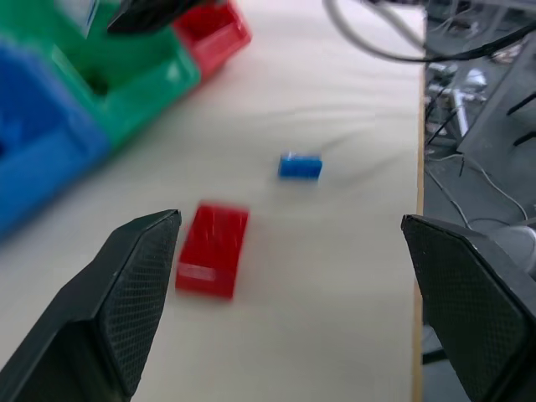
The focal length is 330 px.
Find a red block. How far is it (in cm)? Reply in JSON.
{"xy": [213, 249], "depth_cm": 18.1}
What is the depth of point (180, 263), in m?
0.17
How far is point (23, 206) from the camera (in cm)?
17.4
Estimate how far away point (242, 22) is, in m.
0.37
